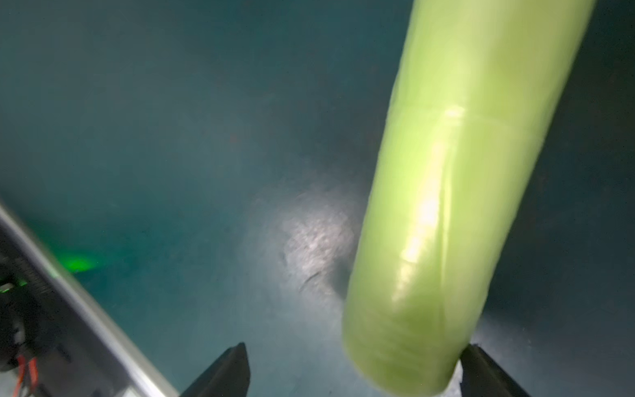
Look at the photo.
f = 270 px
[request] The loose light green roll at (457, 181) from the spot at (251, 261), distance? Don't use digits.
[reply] One hundred eighteen millimetres.
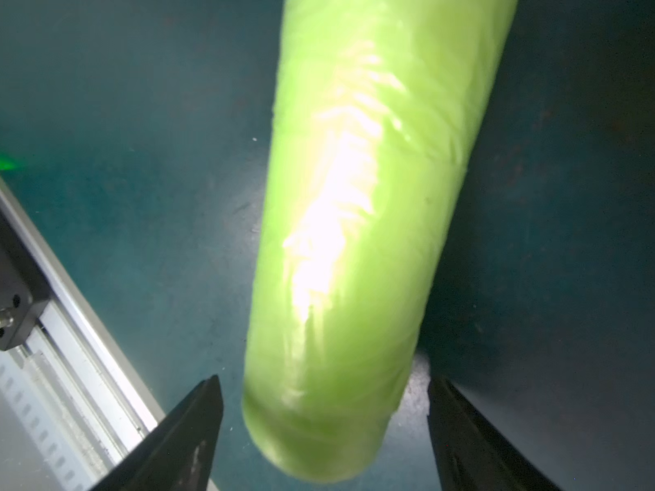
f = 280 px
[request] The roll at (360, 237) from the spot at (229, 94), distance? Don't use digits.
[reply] Ninety-two millimetres.
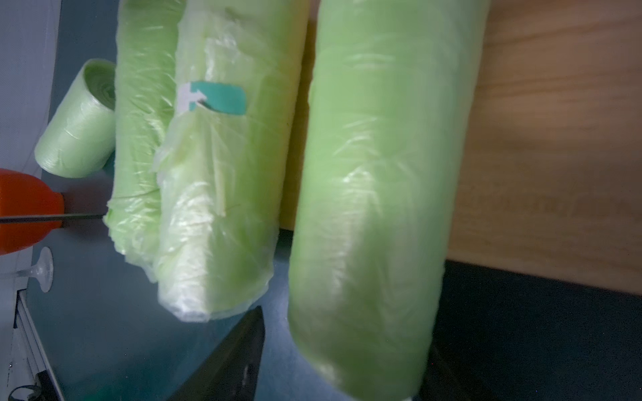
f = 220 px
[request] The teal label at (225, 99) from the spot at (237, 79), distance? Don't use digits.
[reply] Eight millimetres.
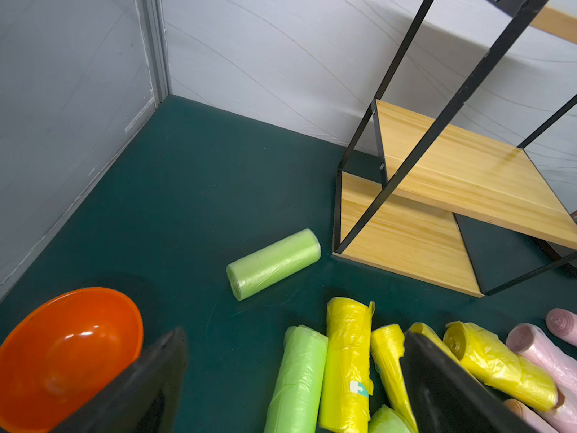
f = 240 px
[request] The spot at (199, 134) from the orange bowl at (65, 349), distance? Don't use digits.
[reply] Three hundred eighty-seven millimetres.
